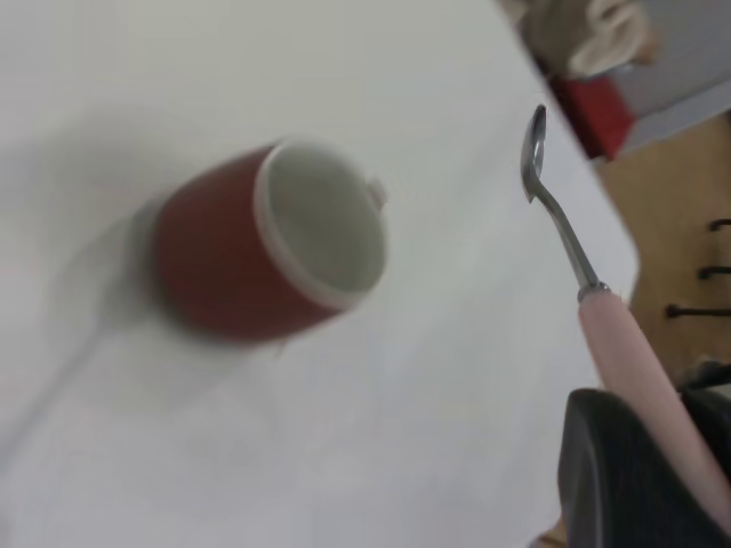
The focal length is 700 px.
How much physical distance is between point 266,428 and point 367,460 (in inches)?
3.00

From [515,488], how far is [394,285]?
182mm

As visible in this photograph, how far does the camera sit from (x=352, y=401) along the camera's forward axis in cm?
41.6

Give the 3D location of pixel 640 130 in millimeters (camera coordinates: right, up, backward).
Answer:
(567, 322, -1498)

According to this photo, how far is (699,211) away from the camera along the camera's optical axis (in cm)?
334.3

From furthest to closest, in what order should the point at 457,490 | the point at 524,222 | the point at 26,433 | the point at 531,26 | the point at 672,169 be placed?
the point at 672,169 > the point at 531,26 > the point at 524,222 > the point at 457,490 > the point at 26,433

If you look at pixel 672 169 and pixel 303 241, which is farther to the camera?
pixel 672 169

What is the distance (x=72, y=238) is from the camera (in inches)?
12.38

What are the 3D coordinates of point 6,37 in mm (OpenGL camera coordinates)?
(-165, 111, -317)

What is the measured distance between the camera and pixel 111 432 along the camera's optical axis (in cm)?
30.5

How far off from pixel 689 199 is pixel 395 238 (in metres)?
3.164

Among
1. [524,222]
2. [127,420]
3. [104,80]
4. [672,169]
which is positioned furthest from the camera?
[672,169]

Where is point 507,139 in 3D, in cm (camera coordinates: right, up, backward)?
(12.4, 13.2, -64.9)

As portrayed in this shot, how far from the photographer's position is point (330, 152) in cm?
32.2

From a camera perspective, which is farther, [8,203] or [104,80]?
[104,80]

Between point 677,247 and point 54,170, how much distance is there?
3.051m

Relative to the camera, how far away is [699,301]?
9.889 ft

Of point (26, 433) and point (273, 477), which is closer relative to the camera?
point (26, 433)

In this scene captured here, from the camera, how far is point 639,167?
2917 millimetres

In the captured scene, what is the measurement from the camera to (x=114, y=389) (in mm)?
311

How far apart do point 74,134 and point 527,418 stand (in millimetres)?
387

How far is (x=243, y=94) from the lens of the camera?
0.415m

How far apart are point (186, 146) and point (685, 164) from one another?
3442mm
